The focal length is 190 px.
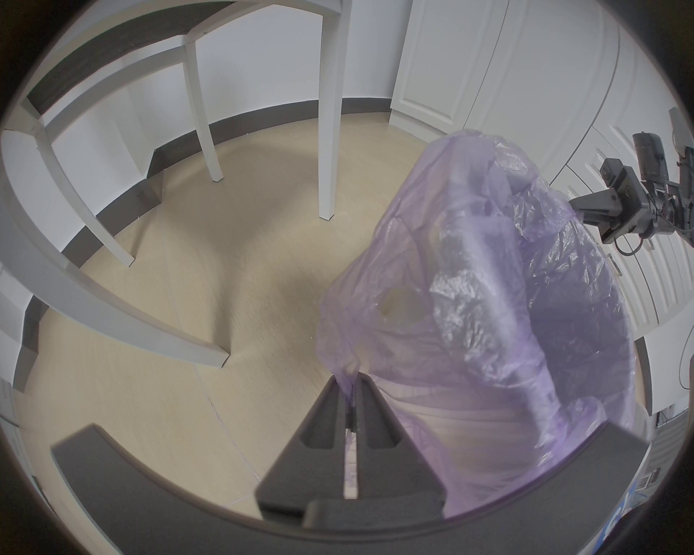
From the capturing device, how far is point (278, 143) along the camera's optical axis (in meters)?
0.571

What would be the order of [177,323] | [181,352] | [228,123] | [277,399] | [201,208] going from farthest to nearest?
1. [228,123]
2. [201,208]
3. [177,323]
4. [277,399]
5. [181,352]

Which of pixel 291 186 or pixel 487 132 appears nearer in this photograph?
pixel 291 186

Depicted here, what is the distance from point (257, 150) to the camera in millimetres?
541

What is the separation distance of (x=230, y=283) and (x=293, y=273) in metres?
0.114

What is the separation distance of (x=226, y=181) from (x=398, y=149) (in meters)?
0.624

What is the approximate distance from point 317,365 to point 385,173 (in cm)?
54.0

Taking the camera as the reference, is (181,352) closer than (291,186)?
Yes

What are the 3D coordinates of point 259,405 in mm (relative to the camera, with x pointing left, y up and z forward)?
(121, -174, 213)

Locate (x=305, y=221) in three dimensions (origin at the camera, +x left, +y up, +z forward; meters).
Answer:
(0.088, 0.123, 0.382)

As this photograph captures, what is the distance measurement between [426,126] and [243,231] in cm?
89.3

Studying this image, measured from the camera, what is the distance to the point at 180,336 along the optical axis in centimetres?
14.3

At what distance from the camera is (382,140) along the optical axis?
0.666m

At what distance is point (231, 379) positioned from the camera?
0.732 feet

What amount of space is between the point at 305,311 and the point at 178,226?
39.2cm

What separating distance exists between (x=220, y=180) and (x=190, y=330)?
1.411ft

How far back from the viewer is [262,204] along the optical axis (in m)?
0.398

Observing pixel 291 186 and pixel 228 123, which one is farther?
pixel 228 123

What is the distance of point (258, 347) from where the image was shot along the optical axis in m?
0.252

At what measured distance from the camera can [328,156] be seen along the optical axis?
0.887 feet

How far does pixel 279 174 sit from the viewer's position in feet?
1.523

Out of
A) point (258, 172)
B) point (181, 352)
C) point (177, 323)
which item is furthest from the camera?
point (258, 172)

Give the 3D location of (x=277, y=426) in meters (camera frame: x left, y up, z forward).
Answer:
(0.093, -0.198, 0.202)
